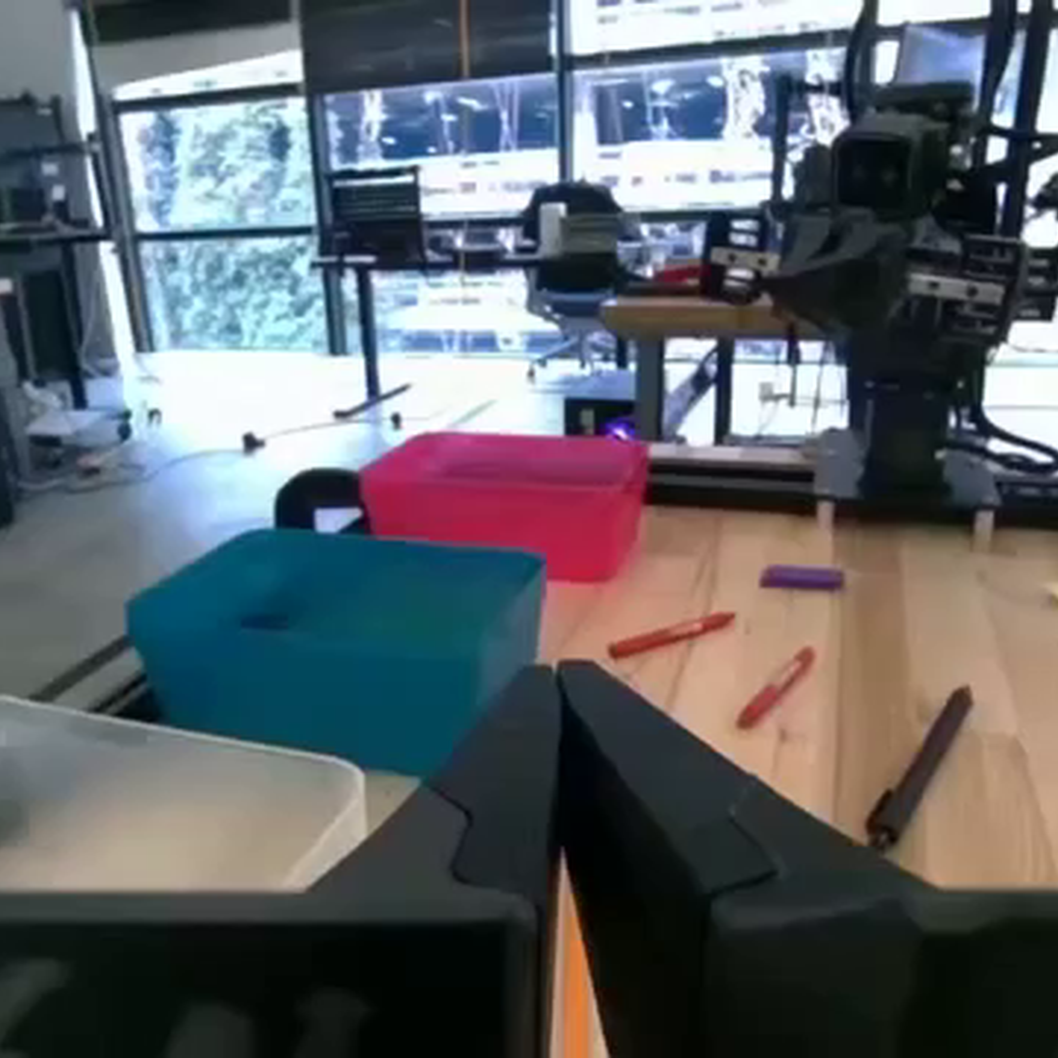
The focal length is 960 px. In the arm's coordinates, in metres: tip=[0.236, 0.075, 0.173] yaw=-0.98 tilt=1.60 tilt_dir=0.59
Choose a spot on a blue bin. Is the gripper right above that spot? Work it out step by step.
Blue bin: pixel (330, 645)
Going straight down, the gripper lands: below the picture
Offset right in the picture ≈ -0.072 m
Offset up in the picture ≈ 0.276 m
Picture right, in the arm's axes = (cos(yaw), sin(yaw)) = (cos(-0.98), sin(-0.98)) = (0.557, -0.830)
Picture up, in the arm's axes = (-sin(yaw), cos(yaw)) = (0.830, 0.557)
Move = offset right × picture right + offset up × picture up = -0.072 × (0.557, -0.830) + 0.276 × (0.830, 0.557) = (0.189, 0.213) m
New position = tip + move = (0.236, 0.075) + (0.189, 0.213) = (0.425, 0.288) m
Distance to move = √(0.189² + 0.213²) = 0.285 m
Lined up (within 0.02 m)? 0.285 ≥ 0.02, so no
